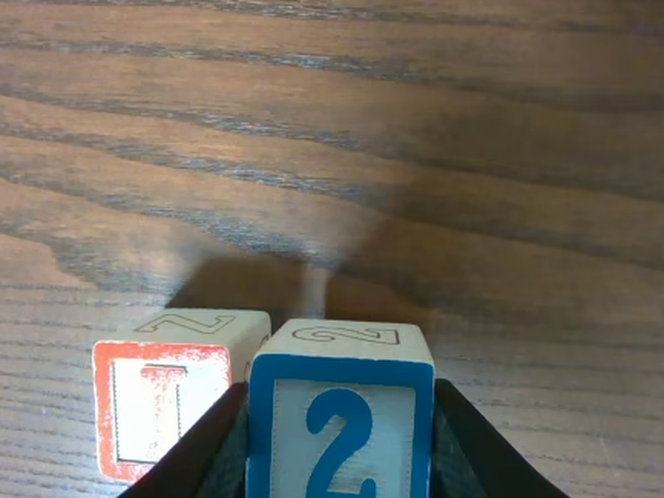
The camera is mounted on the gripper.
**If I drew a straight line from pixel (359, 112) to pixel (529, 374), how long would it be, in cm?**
7.5 cm

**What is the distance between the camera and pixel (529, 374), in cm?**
Somewhere near 11.9 cm.

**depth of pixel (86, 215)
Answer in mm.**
132 mm, roughly.

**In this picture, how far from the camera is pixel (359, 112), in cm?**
Maybe 11.9 cm.

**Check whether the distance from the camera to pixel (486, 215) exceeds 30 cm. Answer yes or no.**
No

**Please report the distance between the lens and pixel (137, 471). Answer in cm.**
I'd estimate 10.3 cm.

